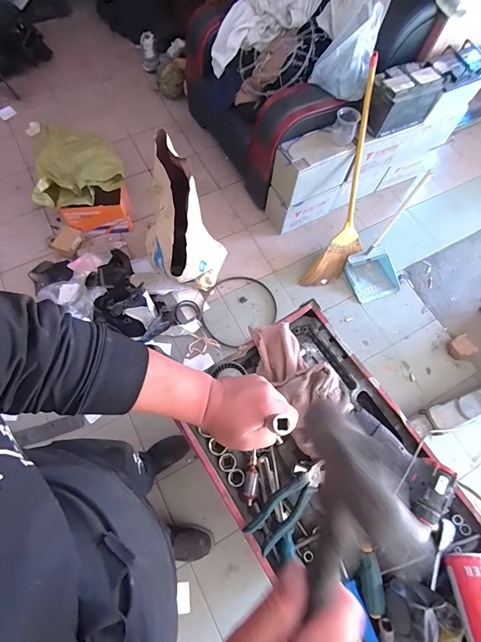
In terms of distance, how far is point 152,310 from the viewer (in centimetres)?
144.3

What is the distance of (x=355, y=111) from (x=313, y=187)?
327 millimetres

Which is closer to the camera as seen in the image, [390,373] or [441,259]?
[390,373]

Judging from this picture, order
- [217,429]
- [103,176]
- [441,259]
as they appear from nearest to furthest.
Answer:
[217,429], [103,176], [441,259]

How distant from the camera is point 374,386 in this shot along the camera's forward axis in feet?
2.164

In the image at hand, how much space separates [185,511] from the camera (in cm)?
133.0

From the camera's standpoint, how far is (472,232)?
71.41 inches

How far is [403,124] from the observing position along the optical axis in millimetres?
1428

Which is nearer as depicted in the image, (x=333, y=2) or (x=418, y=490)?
(x=418, y=490)

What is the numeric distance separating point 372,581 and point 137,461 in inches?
19.56

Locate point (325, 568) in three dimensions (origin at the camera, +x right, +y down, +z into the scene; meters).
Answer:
(0.056, 0.164, 0.214)

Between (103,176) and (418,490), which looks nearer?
(418,490)

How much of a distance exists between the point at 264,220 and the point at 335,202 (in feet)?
1.277

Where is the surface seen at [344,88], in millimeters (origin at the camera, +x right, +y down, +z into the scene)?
(433, -968, 1349)

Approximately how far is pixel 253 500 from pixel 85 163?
5.338ft

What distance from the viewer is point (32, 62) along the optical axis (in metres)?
2.054

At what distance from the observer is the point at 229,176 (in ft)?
6.055

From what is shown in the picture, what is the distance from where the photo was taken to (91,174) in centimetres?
148.9

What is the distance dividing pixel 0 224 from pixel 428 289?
223.9cm

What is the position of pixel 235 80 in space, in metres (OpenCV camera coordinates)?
(-0.026, -1.158, 1.560)

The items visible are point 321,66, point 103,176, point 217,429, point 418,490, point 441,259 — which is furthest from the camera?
point 441,259

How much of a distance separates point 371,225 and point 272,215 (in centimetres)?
55.0

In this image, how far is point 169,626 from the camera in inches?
12.61
